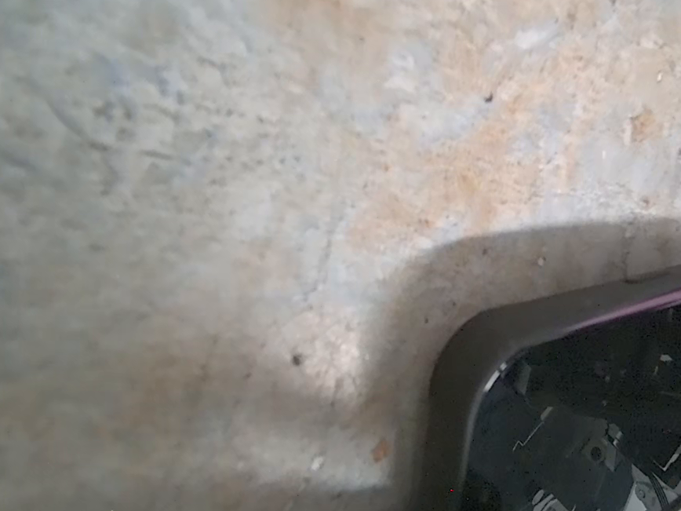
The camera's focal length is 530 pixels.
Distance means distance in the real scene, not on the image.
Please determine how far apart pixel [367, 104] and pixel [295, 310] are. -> 3.0 cm
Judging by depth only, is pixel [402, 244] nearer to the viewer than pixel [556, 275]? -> Yes
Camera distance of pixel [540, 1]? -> 8.8 cm
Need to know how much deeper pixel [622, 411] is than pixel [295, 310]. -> 3.0 cm
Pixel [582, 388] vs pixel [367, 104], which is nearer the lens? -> Pixel [367, 104]
